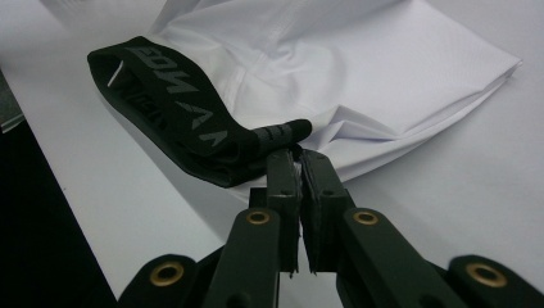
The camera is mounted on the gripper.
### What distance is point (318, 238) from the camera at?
approx. 7.6 cm

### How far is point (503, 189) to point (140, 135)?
approx. 21.1 cm

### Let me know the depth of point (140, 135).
approx. 18.0 cm

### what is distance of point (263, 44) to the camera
approx. 21.9 cm

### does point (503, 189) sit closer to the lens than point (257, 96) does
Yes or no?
yes

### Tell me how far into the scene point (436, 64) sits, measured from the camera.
approx. 19.7 cm

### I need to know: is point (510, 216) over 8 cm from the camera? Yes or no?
yes

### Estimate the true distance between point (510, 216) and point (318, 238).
approx. 12.0 cm

